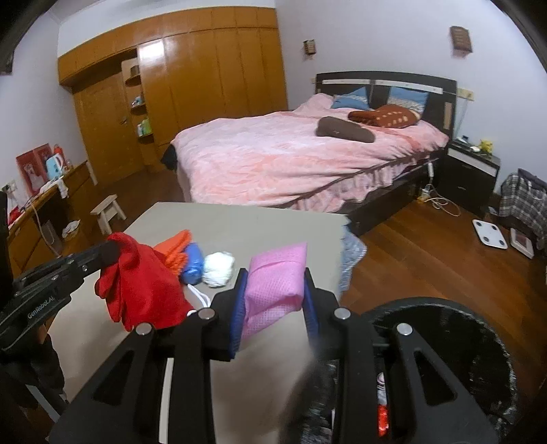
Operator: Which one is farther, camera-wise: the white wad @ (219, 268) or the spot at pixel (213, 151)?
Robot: the spot at pixel (213, 151)
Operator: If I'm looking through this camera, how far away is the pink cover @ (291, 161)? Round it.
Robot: around 77 cm
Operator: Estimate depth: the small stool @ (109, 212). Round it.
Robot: around 150 cm
